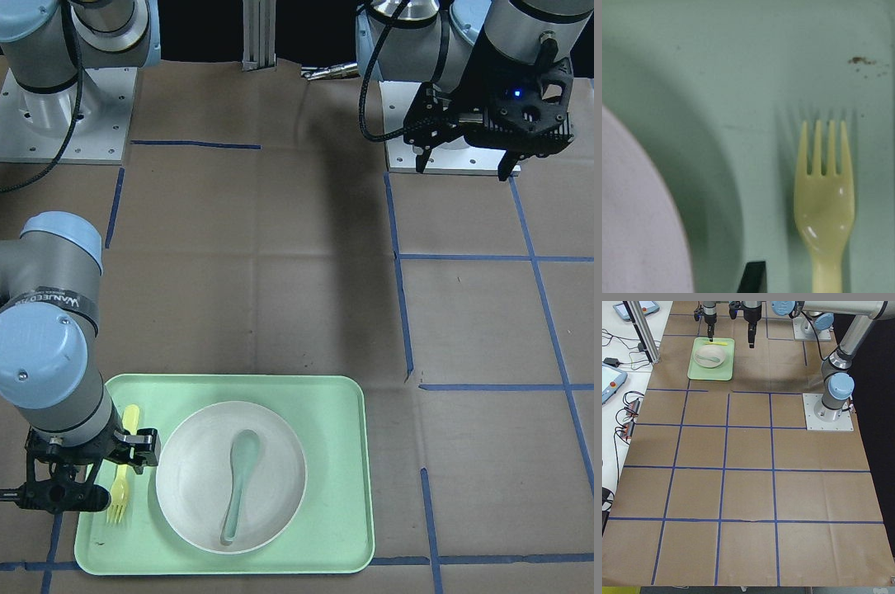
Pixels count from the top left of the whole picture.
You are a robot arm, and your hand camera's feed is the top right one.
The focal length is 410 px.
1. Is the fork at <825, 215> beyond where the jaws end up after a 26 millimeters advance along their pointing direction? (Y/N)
N
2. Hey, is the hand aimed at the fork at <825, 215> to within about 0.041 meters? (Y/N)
Y
